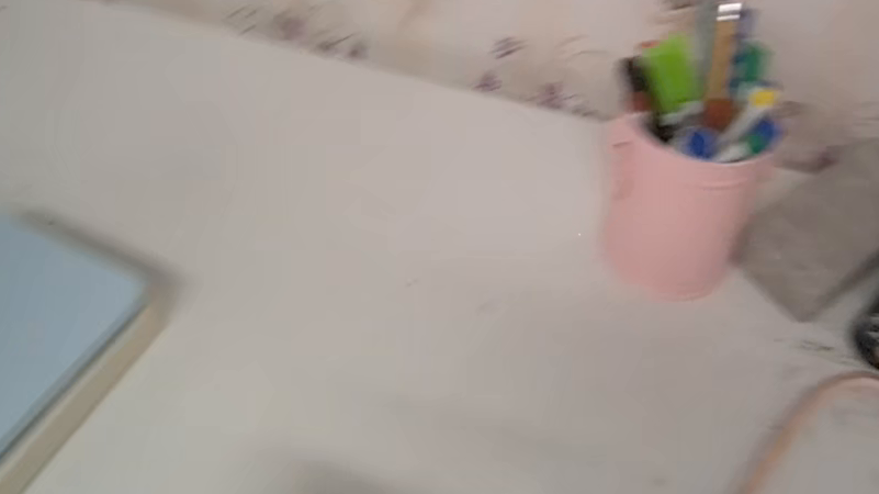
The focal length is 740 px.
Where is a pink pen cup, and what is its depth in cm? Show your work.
Position in the image: (679, 205)
Edge pixels: (608, 197), (740, 232)
Size in the image = sqrt((740 - 608)^2 + (232 - 197)^2) = 137 px
True size ≈ 8.1 cm
Depth = focal length * true size / size in the image = 740 * 8.1 / 137 = 43.8 cm
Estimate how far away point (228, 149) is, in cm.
54.0
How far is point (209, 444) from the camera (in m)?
0.39
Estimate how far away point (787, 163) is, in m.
0.61
